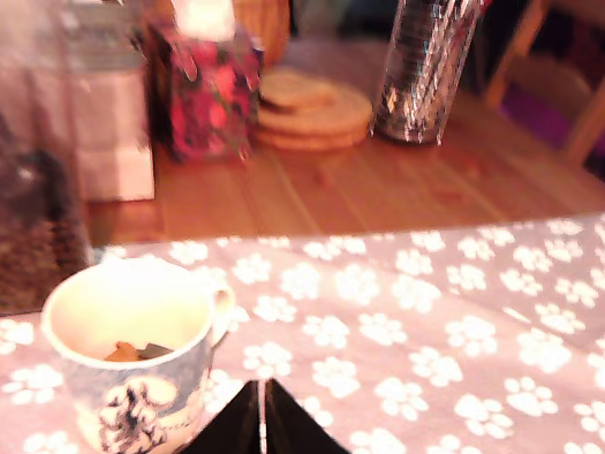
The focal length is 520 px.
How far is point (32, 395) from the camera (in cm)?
30.8
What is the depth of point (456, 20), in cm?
55.3
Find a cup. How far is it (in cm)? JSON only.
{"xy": [137, 408], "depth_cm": 24.6}
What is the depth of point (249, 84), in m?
0.539
